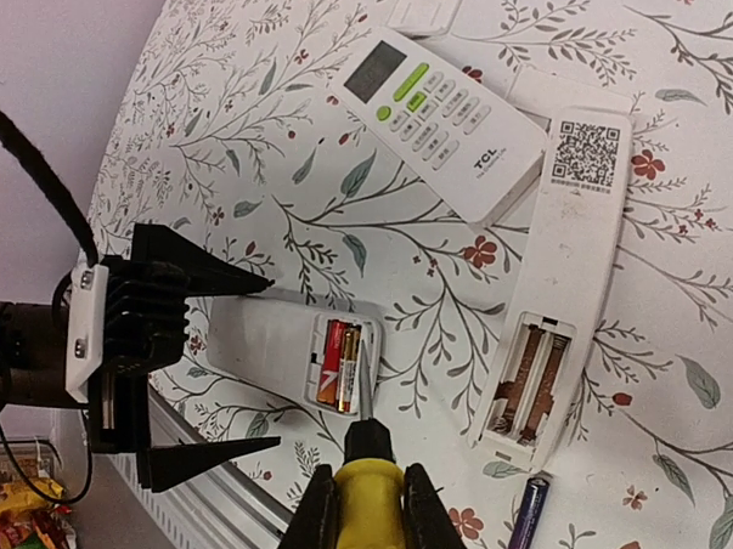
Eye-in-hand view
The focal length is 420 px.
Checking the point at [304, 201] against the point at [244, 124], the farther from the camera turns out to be the point at [244, 124].
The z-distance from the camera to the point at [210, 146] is 13.2 inches.
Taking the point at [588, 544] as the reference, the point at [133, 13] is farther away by 15.1 inches.
